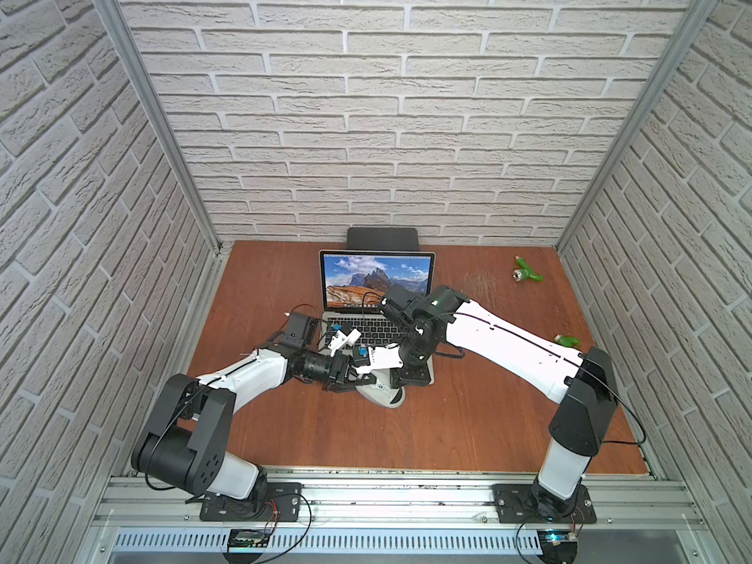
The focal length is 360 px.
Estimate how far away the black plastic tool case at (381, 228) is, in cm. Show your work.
Actual span ≈ 23.1 cm
Opposite edges: (346, 229), (416, 227)
Span in the image = √((416 − 346)² + (229 − 227)²) = 70 px
Depth = focal length × actual span ÷ span in the image = 360 × 23.1 ÷ 70 = 118.8 cm
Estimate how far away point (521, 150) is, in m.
1.000
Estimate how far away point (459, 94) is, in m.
0.883
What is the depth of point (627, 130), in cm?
92.2
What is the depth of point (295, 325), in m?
0.742
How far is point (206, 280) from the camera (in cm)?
119.0
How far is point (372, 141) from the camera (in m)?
0.980
